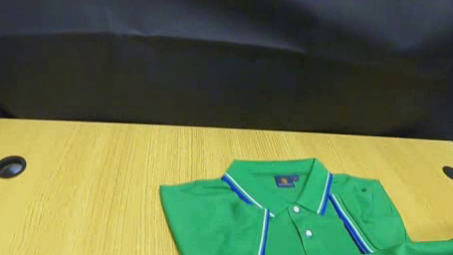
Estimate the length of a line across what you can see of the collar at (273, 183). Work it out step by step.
True size ≈ 15.1 cm
Edge pixels: (225, 181), (329, 186)
Apparent size = √((329 - 225)² + (186 - 181)²) = 104 px
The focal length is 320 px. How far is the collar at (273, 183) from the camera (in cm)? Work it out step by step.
Distance from the camera = focal length · true size / apparent size = 320 · 15.1 / 104 = 46.5 cm
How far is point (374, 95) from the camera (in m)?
0.574
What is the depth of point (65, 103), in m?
0.451
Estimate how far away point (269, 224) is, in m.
0.366
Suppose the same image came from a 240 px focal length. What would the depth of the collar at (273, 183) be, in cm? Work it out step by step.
Distance from the camera = focal length · true size / apparent size = 240 · 15.1 / 104 = 34.8 cm
